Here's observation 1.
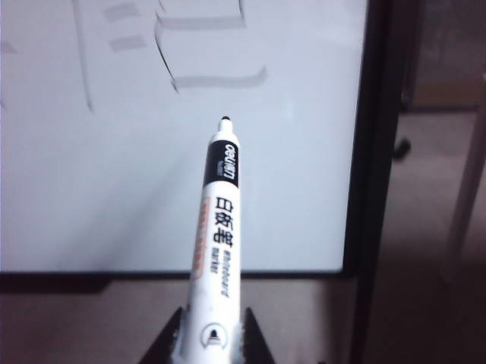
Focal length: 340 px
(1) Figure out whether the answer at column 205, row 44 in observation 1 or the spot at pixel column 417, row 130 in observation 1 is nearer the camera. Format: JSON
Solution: {"result": "answer at column 205, row 44 in observation 1"}
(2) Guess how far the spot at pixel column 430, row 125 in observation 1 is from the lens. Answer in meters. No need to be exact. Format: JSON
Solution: {"result_m": 2.71}
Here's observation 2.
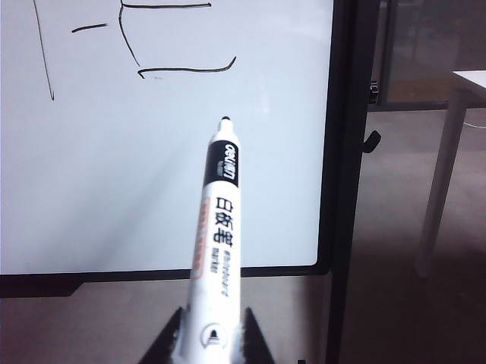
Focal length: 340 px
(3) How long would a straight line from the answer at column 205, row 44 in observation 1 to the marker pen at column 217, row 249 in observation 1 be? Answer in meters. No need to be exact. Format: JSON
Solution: {"result_m": 0.27}
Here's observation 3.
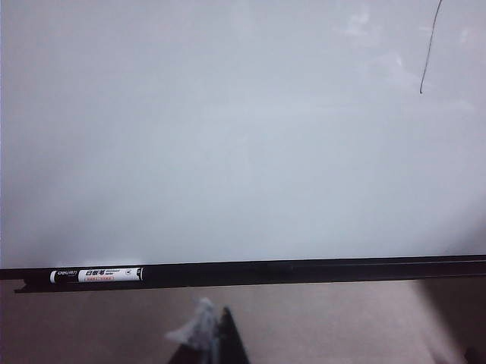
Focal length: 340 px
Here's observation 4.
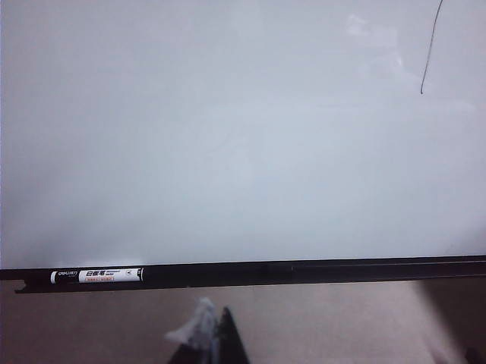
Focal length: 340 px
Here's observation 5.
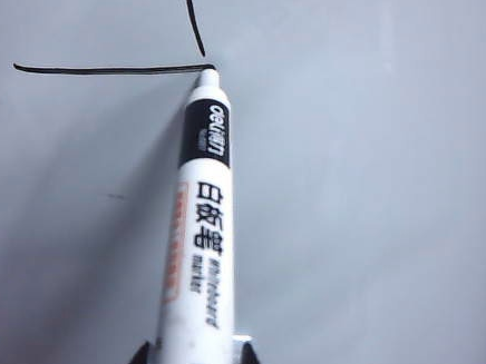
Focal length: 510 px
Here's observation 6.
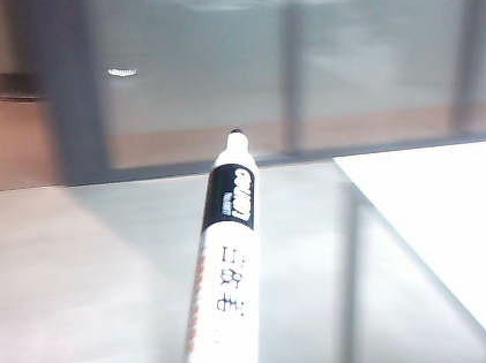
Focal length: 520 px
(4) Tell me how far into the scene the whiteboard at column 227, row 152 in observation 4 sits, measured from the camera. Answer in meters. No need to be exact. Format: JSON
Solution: {"result_m": 0.39}
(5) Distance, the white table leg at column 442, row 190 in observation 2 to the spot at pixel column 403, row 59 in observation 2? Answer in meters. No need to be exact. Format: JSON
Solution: {"result_m": 1.89}
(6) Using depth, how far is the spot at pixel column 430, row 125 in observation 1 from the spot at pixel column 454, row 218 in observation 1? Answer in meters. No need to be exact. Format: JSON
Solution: {"result_m": 1.77}
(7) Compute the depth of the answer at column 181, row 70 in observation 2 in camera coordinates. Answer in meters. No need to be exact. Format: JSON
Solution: {"result_m": 0.34}
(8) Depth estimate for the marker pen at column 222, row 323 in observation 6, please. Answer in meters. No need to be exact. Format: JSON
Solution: {"result_m": 0.11}
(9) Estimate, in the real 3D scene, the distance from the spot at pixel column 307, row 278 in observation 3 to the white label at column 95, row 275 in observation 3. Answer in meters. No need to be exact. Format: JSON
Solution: {"result_m": 0.27}
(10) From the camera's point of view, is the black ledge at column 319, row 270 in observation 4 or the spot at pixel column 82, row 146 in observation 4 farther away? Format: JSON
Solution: {"result": "black ledge at column 319, row 270 in observation 4"}
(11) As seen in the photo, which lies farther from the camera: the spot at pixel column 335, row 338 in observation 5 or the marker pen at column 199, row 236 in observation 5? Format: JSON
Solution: {"result": "spot at pixel column 335, row 338 in observation 5"}
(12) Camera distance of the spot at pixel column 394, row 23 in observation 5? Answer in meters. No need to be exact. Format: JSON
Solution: {"result_m": 0.16}
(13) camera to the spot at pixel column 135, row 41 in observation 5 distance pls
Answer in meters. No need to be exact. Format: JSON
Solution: {"result_m": 0.18}
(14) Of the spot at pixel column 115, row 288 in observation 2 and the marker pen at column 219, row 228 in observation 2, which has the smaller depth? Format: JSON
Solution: {"result": "marker pen at column 219, row 228 in observation 2"}
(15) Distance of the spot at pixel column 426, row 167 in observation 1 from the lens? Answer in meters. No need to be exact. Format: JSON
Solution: {"result_m": 2.13}
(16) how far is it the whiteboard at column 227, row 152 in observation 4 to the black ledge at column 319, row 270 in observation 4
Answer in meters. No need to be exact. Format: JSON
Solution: {"result_m": 0.21}
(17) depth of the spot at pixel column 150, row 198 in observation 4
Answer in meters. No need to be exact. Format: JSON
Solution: {"result_m": 0.41}
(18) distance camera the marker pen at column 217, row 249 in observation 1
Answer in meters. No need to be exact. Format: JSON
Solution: {"result_m": 0.11}
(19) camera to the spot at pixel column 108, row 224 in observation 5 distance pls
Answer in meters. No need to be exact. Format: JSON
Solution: {"result_m": 0.25}
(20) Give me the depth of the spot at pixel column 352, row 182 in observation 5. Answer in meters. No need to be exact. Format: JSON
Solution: {"result_m": 0.20}
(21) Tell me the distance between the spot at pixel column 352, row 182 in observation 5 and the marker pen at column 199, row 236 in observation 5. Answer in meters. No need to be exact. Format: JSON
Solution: {"result_m": 0.11}
